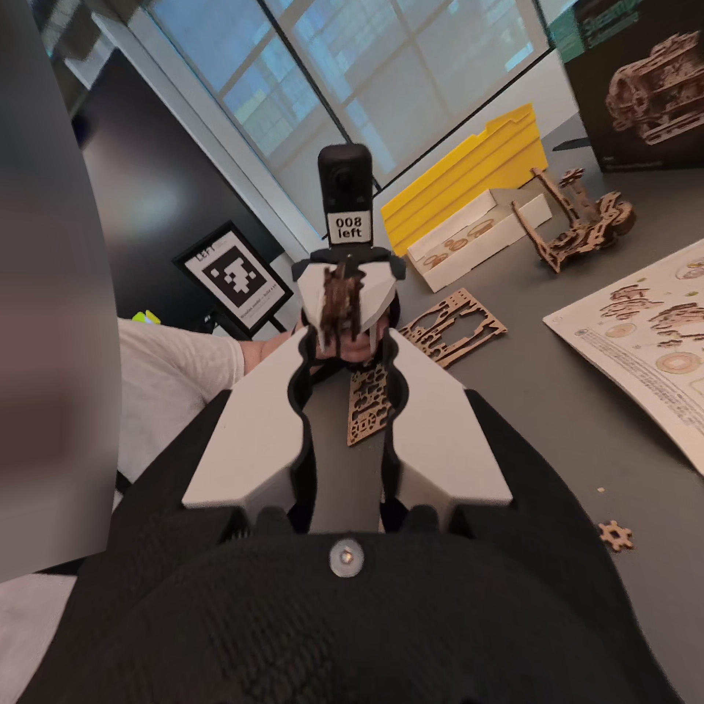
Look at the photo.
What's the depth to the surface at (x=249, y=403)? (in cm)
roughly 8.7 cm

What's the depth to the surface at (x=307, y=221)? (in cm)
roughly 279.8 cm

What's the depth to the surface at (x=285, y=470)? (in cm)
roughly 6.9 cm

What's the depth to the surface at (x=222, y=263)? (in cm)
roughly 92.7 cm

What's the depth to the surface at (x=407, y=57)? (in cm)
roughly 224.5 cm

